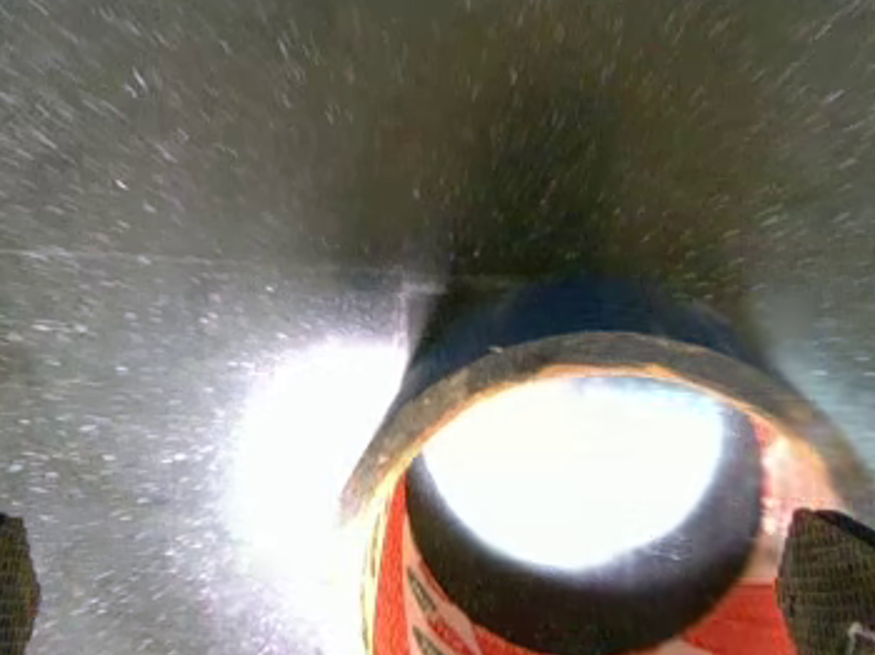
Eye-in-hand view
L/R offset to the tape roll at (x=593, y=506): right by 1.5 in
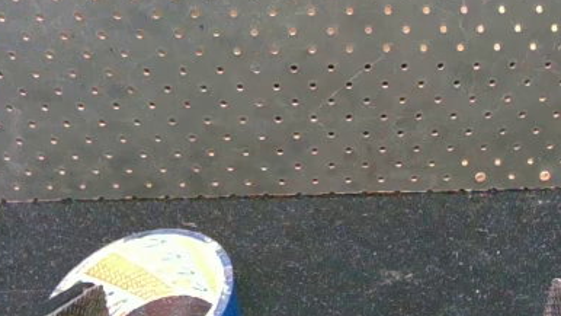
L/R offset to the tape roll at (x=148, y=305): left by 4.3 in
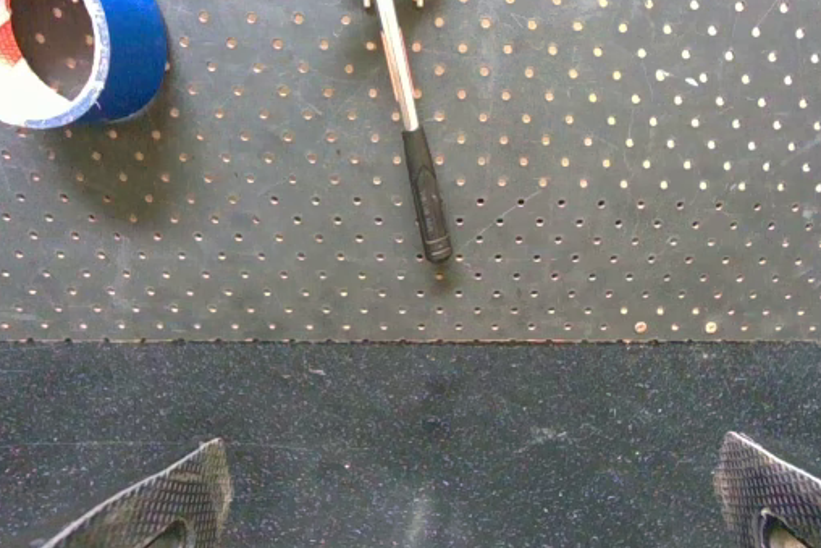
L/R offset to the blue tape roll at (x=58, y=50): left by 9.3 in
